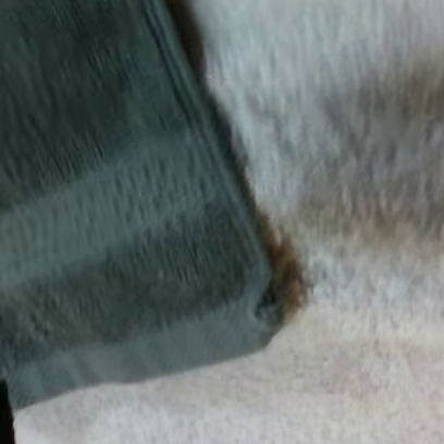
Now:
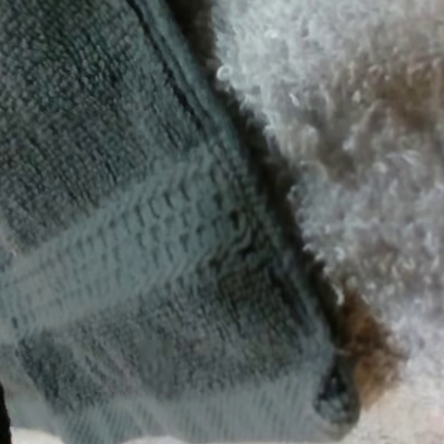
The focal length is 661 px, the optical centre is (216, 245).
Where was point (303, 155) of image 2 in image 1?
[260, 140]
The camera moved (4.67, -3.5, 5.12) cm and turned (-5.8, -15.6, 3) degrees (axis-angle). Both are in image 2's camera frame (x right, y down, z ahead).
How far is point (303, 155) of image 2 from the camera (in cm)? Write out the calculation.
Match in image 1: (260, 140)
Lens distortion: small
With the camera's turn undone = (260, 140) rotated by (5.8, 15.6, -3) degrees = (444, 54)
Shift in x = 444 - 303 = 141 px
Pixels from centre = 444 - 216 = 228 px
Depth = (focal length × move right - pixels from centre × move ahead) / shift = (661 × 4.67 - 228 × 5.12) / 141 = (3086.87 - 1167.36) / 141 = 1919.51 / 141 = 13.6 cm
